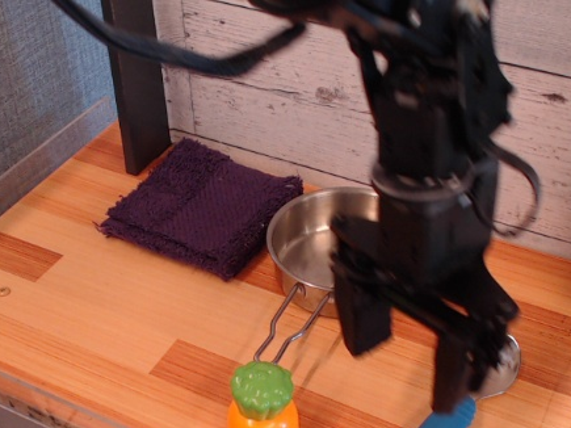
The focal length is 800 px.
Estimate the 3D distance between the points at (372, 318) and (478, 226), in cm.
7.6
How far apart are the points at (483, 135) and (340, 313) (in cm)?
11.9
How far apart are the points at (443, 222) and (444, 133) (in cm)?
4.1
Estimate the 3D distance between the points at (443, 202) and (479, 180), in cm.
2.3
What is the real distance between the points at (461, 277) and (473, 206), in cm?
3.0
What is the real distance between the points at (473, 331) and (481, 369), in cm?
4.0
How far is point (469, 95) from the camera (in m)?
0.278
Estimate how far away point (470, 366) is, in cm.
33.6
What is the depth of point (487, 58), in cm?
28.0
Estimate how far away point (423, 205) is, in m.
0.308
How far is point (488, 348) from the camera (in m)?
0.329
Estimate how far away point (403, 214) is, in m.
0.320
